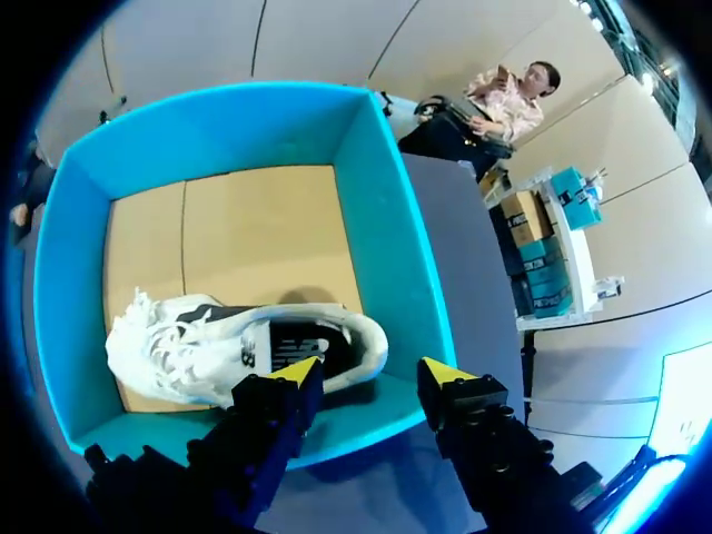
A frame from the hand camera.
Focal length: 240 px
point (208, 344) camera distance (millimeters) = 133
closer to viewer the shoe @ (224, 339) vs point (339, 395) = shoe @ (224, 339)
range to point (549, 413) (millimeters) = 1135
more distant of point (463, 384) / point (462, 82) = point (462, 82)
